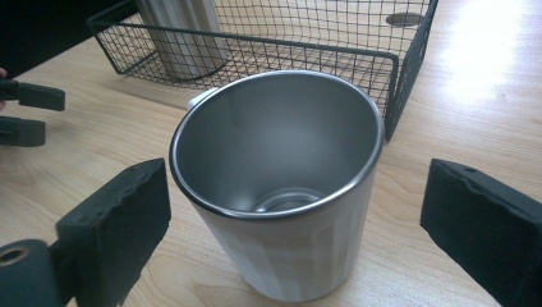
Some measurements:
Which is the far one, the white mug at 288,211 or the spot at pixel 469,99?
spot at pixel 469,99
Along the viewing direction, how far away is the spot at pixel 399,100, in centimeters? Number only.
22.3
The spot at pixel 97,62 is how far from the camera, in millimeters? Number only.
459
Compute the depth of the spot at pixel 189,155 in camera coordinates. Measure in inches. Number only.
5.1
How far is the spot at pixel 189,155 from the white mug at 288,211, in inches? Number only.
2.5
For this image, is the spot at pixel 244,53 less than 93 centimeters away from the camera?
Yes
